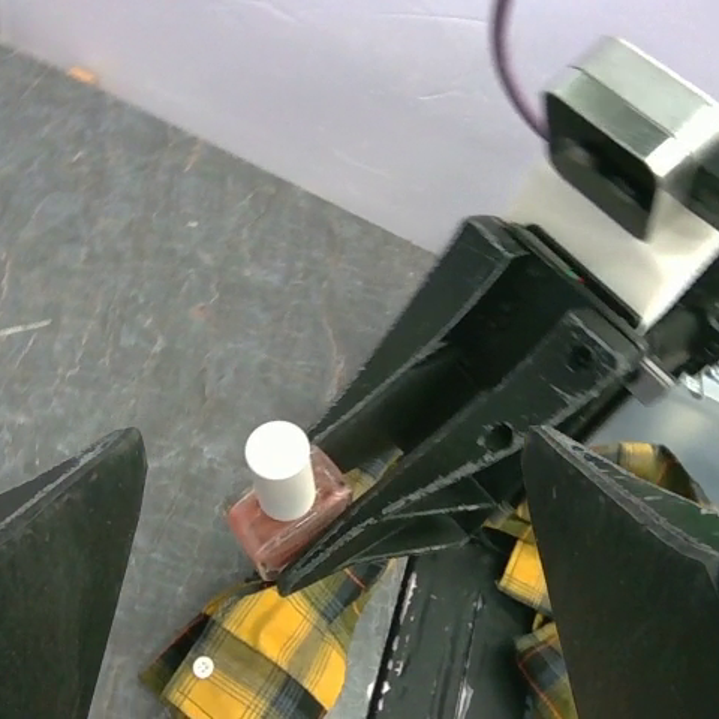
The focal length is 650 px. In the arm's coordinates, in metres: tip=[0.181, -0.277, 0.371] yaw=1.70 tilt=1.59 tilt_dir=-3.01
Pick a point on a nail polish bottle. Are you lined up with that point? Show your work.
Nail polish bottle: pixel (286, 510)
Where the gripper would land, going straight down: (305, 498)
Error right in the picture ≈ -0.004 m
Error up in the picture ≈ -0.001 m
Picture right, in the arm's axes = (cos(yaw), sin(yaw)) = (cos(1.70), sin(1.70)) = (-0.129, 0.992)
Picture up, in the arm's axes = (-sin(yaw), cos(yaw)) = (-0.992, -0.129)
Move = error right · picture right + error up · picture up = -0.004 · (-0.129, 0.992) + (-0.001) · (-0.992, -0.129) = (0.002, -0.004) m
New position = tip + move = (0.181, -0.277) + (0.002, -0.004) = (0.183, -0.281) m
Length of the move = √(0.002² + (-0.004)²) = 0.004 m
Lined up (within 0.02 m)? 0.004 < 0.02, so yes
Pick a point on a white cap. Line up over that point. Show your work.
White cap: pixel (277, 445)
Where the gripper would land, going straight down: (305, 498)
Error right in the picture ≈ -0.012 m
Error up in the picture ≈ 0.004 m
Picture right, in the arm's axes = (cos(yaw), sin(yaw)) = (cos(1.70), sin(1.70)) = (-0.129, 0.992)
Picture up, in the arm's axes = (-sin(yaw), cos(yaw)) = (-0.992, -0.129)
Move = error right · picture right + error up · picture up = -0.012 · (-0.129, 0.992) + 0.004 · (-0.992, -0.129) = (-0.002, -0.012) m
New position = tip + move = (0.181, -0.277) + (-0.002, -0.012) = (0.179, -0.289) m
Length of the move = √((-0.002)² + (-0.012)²) = 0.012 m
Lined up to begin with (within 0.02 m)? 0.012 < 0.02, so yes
